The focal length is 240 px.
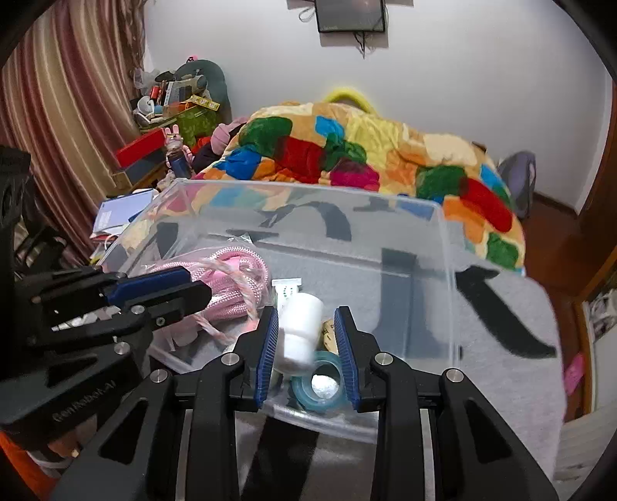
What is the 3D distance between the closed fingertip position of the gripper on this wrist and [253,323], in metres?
0.067

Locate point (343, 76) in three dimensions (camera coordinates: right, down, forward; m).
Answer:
(0.263, -1.146, 1.186)

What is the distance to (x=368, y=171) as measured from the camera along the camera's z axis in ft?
2.036

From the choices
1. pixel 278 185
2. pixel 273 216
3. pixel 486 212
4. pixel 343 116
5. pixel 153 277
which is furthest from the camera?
pixel 343 116

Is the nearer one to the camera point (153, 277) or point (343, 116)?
point (153, 277)

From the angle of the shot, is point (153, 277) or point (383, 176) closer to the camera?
point (153, 277)

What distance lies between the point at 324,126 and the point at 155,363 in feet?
2.299

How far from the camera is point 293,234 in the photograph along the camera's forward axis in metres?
0.230

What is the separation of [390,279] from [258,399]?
16.9 cm

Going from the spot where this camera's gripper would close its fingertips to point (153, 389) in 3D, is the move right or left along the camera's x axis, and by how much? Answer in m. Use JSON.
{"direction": "left", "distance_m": 0.049}

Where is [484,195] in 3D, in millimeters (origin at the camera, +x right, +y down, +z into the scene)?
(444, -147, 442)

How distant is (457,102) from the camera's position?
3.385 ft

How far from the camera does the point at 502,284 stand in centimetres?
18.1

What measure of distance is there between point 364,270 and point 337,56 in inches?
60.61

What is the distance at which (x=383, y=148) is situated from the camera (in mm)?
653

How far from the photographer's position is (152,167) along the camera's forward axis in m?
0.983

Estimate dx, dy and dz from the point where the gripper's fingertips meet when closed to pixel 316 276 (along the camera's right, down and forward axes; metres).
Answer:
(0.012, -0.018, 0.086)

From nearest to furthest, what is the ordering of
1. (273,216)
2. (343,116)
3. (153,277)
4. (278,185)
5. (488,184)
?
(153,277)
(278,185)
(273,216)
(488,184)
(343,116)

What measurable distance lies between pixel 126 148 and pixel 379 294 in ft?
4.075

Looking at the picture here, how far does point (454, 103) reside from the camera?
1045 mm

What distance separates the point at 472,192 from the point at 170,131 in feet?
4.070

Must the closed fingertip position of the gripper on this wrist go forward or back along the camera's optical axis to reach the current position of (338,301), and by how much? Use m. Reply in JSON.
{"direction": "forward", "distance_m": 0.067}

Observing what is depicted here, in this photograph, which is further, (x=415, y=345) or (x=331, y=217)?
(x=331, y=217)

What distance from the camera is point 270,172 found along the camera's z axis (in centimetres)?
61.7

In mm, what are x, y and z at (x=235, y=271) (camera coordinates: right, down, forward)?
(-55, 13, 190)

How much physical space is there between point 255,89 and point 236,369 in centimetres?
182.9

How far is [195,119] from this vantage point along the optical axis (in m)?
1.317
